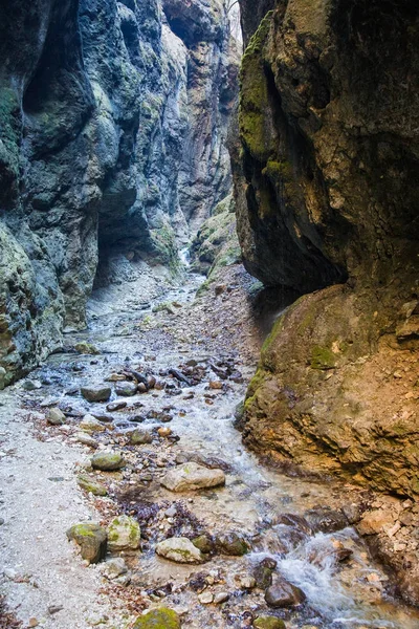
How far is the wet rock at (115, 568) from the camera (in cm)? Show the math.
Edges: (103, 569), (127, 569)
Physical size ≈ 23.5 cm
Size in the image = 127 - 103 = 24 px
Focal length ≈ 440 px
Distance = focal length · physical size / size in the image = 440 · 23.5 / 24 = 430.8 cm
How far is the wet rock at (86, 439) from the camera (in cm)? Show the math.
Edges: (75, 435), (98, 444)
Physical size ≈ 40.9 cm
Size in the image = √((98 - 75)² + (444 - 435)²) = 25 px
Distance = focal length · physical size / size in the image = 440 · 40.9 / 25 = 719.8 cm
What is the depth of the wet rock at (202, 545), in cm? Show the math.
Edges: (192, 544), (214, 544)
Physical size ≈ 23.6 cm
Size in the image = 214 - 192 = 22 px
Distance = focal length · physical size / size in the image = 440 · 23.6 / 22 = 472.0 cm
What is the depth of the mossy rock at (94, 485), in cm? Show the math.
Edges: (77, 479), (107, 494)
Physical size ≈ 43.3 cm
Size in the image = √((107 - 77)² + (494 - 479)²) = 34 px
Distance = focal length · physical size / size in the image = 440 · 43.3 / 34 = 560.4 cm
